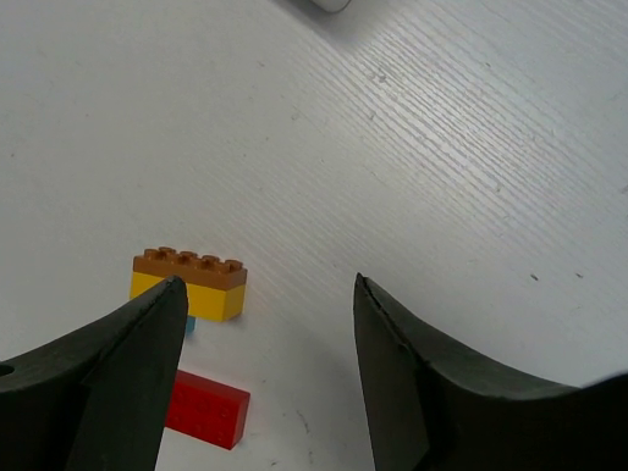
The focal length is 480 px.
Query: Need to know if the point at x=198, y=388 is further from the camera than the point at x=5, y=370. Answer yes or no.
Result: yes
Query: Need depth of the point at x=546, y=28 from the camera. Answer in mm. Roughly is fine. Just the number.
Result: 259
Query: Between the point at x=21, y=306 and the point at x=281, y=360, which is at greater depth?
Result: point at x=21, y=306
Query: Give the depth of the point at x=224, y=32 relative to the camera. Answer in mm. Roughly is fine. Just the number.
Result: 301
Query: Report the point-to-point distance between the point at x=5, y=370 and the point at x=224, y=32. Answer in mm. Roughly is fine. Just the number.
Result: 273
Query: How far is the point at x=21, y=306 to the point at x=546, y=28 in mm? Roughly is fine. Just the number.
Result: 394
Query: Tell me the distance from the viewpoint to the point at x=374, y=319. Answer in mm. Roughly is fine. Just the number.
Result: 115
Query: Distance of the point at x=281, y=360 relative to the point at x=198, y=388 in mm? Roughly is fine. Just the number.
Result: 56
